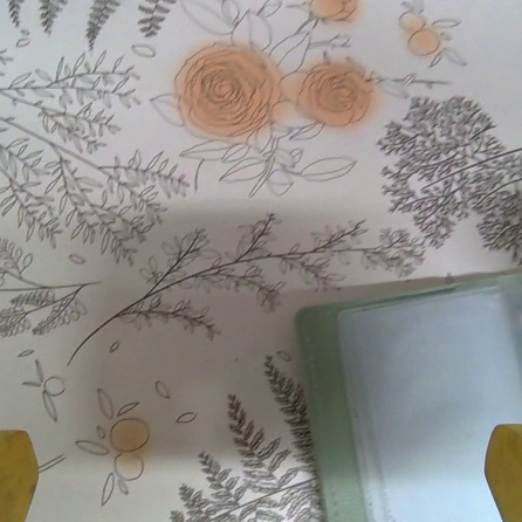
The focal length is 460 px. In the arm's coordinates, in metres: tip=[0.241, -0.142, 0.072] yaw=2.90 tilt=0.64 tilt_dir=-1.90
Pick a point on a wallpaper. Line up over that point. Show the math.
Wallpaper: pixel (122, 184)
Spot straight below the gripper: (248, 417)
Error right in the picture ~ -0.045 m
Error up in the picture ~ 0.083 m
Picture right, in the arm's axes = (cos(yaw), sin(yaw)) = (cos(2.90), sin(2.90)) = (-0.971, 0.239)
Picture up, in the arm's axes = (-sin(yaw), cos(yaw)) = (-0.239, -0.971)
Move = error right * picture right + error up * picture up = -0.045 * (-0.971, 0.239) + 0.083 * (-0.239, -0.971) = (0.024, -0.091) m
Goal = tip + move = (0.241, -0.142) + (0.024, -0.091) = (0.265, -0.233) m
Distance to move = sqrt(0.024**2 + (-0.091)**2) = 0.094 m
Lined up before the move (within 0.02 m)? 0.094 >= 0.02, so no
